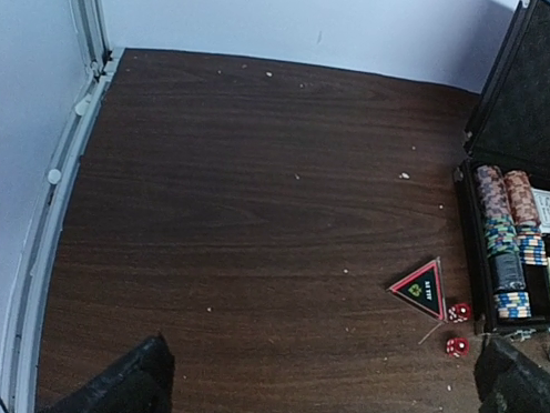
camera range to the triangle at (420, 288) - 345 millimeters
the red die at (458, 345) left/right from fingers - right 126 millimeters
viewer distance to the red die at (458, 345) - 309 millimeters
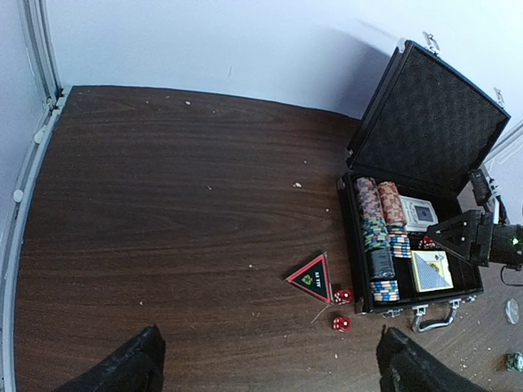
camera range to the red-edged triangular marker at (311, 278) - 326 millimeters
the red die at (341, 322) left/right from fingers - right 85 millimeters
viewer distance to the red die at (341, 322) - 302 millimeters
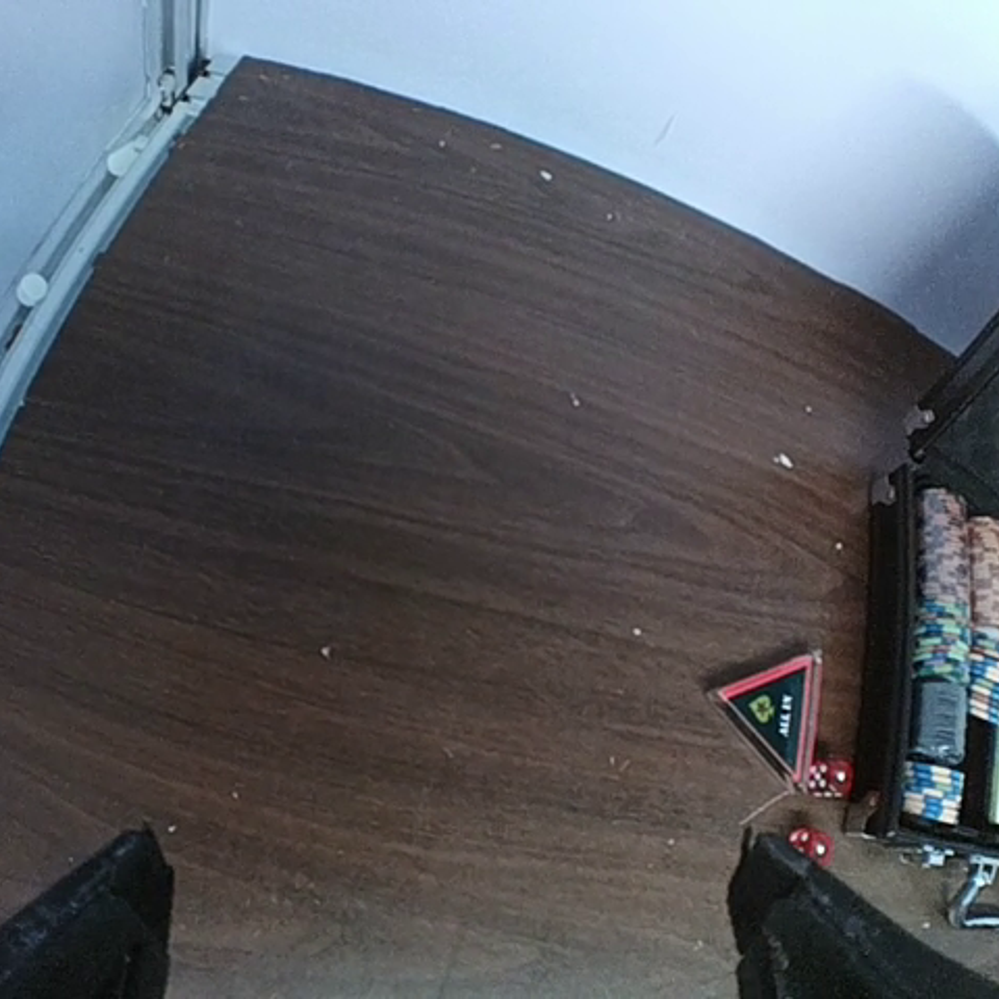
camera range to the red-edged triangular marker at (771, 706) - 289 millimeters
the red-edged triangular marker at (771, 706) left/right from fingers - right 146 millimeters
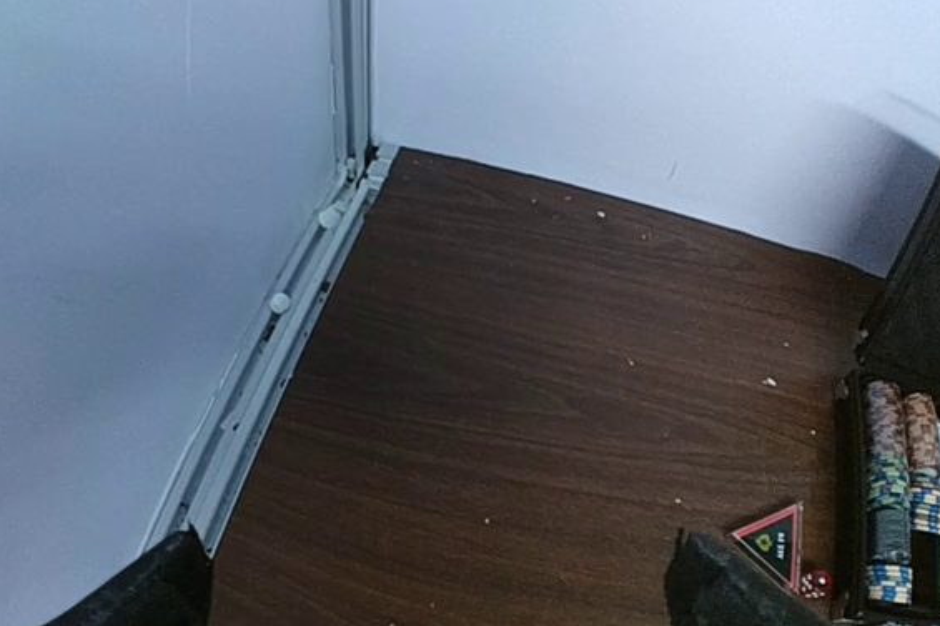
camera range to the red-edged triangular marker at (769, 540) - 307 millimeters
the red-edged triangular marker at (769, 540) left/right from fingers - right 227 millimeters
